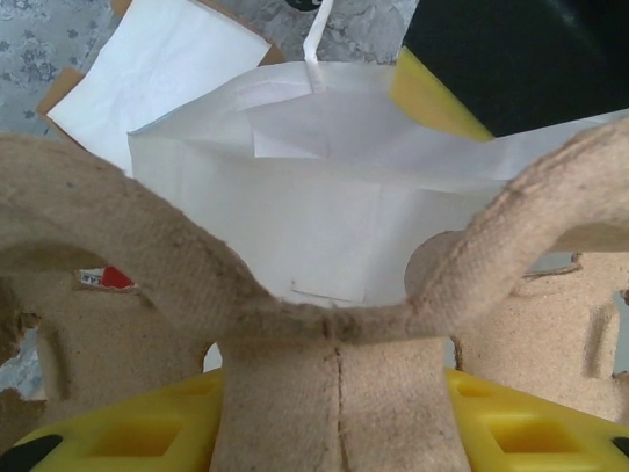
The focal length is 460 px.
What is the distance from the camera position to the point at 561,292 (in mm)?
93

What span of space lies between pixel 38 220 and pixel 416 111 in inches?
4.34

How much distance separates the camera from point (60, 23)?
1.829 ft

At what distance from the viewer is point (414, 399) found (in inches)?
2.38

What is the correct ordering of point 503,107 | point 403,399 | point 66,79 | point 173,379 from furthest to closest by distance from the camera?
1. point 66,79
2. point 503,107
3. point 173,379
4. point 403,399

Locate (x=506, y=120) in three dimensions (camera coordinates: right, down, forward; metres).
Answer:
(0.049, -0.030, 0.114)

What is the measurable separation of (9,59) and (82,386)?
57.9 centimetres

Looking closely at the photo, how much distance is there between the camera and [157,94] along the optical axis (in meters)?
0.488

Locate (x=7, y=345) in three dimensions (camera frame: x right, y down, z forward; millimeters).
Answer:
(-61, 22, 92)

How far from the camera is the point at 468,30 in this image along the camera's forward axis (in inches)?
4.03

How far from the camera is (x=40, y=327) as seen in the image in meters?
0.091

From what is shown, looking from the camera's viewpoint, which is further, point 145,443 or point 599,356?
point 599,356

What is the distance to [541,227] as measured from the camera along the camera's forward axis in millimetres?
59

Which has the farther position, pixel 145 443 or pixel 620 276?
pixel 620 276

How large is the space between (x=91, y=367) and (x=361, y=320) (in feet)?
0.209

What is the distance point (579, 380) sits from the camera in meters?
0.098

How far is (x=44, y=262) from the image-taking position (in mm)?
76

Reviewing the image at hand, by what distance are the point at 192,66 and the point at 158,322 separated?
0.449 m

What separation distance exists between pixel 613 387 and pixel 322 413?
0.260 ft

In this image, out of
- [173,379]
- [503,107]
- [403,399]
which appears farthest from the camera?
[503,107]

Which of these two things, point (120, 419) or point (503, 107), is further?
point (503, 107)

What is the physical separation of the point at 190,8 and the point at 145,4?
0.204 feet

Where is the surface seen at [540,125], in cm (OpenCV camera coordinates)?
(5.6, -2.8, 11.1)
